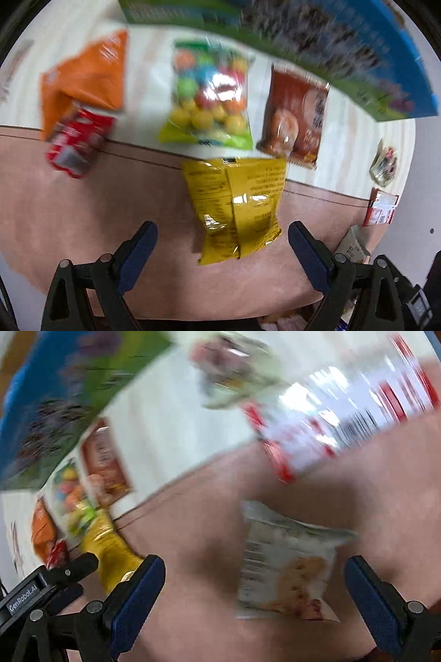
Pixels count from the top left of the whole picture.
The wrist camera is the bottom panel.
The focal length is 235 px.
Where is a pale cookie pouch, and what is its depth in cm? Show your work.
Location: (286, 568)
Edge pixels: (243, 559), (333, 566)
Span in the image = √((333 - 243)² + (566 - 559)²) = 90 px
True span ≈ 7.9 cm
Depth = focal length · true span / span in the image = 235 · 7.9 / 90 = 20.6 cm
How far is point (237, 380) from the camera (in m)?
0.178
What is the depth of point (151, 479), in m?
0.222
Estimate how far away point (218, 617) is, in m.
0.222
